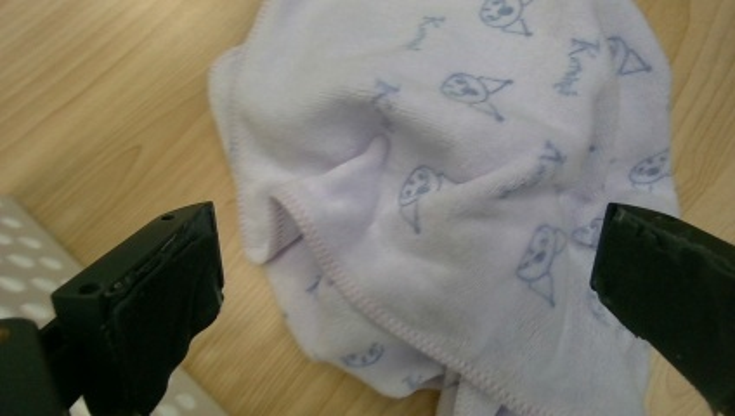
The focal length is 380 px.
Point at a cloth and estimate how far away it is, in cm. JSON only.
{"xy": [451, 174], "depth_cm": 13.5}
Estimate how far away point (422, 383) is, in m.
0.161
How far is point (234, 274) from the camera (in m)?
0.192
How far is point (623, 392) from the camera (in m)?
0.148
